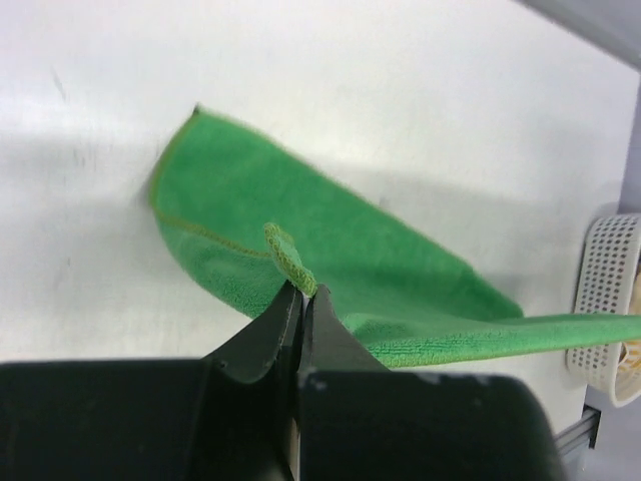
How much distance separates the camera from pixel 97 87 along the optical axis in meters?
0.257

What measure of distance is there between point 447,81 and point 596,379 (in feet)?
1.945

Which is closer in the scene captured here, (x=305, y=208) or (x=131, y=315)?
(x=131, y=315)

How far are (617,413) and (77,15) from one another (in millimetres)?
1103

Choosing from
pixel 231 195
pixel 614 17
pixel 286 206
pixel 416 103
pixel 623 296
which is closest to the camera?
pixel 231 195

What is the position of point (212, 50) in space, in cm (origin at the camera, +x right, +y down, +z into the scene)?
(-8.0, -14.7, 29.2)

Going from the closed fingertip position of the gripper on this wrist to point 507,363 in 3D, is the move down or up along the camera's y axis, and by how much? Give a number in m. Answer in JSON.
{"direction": "down", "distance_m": 0.166}

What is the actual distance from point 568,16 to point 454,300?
44.2 centimetres

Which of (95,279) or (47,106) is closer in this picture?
(47,106)

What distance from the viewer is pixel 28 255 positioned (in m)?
0.252

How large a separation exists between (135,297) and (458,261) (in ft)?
1.203

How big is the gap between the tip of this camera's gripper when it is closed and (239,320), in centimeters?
21.0

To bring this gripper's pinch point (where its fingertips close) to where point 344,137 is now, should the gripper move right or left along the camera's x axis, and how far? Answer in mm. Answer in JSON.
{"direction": "right", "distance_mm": 28}

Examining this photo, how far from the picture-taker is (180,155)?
290mm

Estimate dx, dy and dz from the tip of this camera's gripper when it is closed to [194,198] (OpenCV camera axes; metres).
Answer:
(-0.089, -0.053, 0.148)

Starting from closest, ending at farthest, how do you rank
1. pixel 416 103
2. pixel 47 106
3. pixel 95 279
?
pixel 47 106, pixel 95 279, pixel 416 103

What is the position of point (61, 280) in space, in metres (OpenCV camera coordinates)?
(-0.176, 0.023, 0.265)

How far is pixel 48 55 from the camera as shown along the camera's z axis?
23.9 centimetres

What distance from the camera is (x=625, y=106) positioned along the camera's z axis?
2.286 ft

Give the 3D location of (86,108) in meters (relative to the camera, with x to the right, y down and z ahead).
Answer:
(-0.153, -0.091, 0.255)

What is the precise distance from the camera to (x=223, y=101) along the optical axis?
0.995ft

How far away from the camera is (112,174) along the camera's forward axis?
10.66 inches

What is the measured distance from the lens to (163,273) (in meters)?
0.302

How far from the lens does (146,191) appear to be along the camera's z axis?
0.285 meters

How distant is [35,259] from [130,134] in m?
0.104

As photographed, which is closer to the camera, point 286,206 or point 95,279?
point 95,279

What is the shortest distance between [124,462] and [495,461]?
2.7 cm
